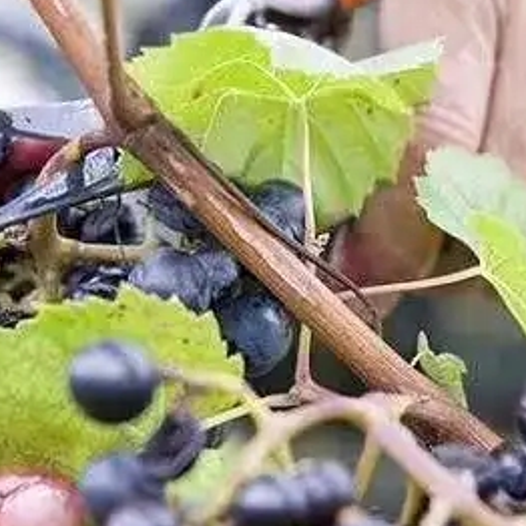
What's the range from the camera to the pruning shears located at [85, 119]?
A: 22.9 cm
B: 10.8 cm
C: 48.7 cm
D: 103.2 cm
C
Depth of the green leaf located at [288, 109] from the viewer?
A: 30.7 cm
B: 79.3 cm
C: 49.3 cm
C
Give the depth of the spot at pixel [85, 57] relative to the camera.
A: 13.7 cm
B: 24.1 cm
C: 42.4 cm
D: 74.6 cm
C
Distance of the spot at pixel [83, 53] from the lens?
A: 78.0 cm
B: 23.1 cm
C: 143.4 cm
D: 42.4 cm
D
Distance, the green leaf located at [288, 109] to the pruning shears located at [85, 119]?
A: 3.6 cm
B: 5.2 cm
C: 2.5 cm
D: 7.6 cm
A
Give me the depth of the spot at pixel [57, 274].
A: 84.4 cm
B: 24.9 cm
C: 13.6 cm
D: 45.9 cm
D
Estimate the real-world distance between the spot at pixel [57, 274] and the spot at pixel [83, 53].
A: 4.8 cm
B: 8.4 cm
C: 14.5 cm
A
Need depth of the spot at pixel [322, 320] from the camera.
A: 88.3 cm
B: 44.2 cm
B
